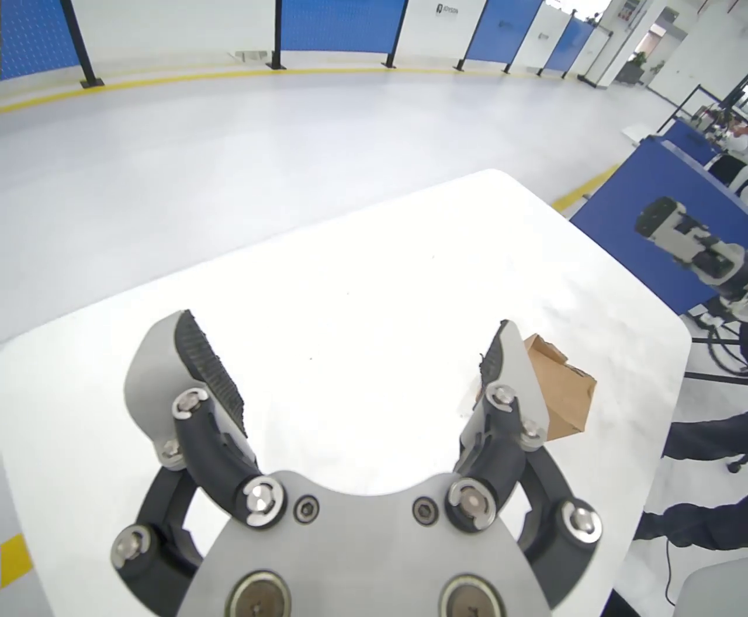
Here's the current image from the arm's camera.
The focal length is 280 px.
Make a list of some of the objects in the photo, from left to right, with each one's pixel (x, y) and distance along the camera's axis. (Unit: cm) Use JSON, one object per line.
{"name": "blue partition panel", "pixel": [363, 26], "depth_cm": 244.8}
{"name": "white partition panel", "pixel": [430, 28], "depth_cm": 283.2}
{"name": "blue partition panel", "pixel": [502, 28], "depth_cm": 331.6}
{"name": "white partition panel", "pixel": [546, 29], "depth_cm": 370.4}
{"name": "brown cardboard box", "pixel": [567, 391], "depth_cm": 29.5}
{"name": "blue partition panel", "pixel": [577, 33], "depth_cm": 410.1}
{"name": "white partition panel", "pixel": [598, 37], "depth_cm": 432.4}
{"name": "green potted plant", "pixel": [632, 71], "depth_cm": 477.3}

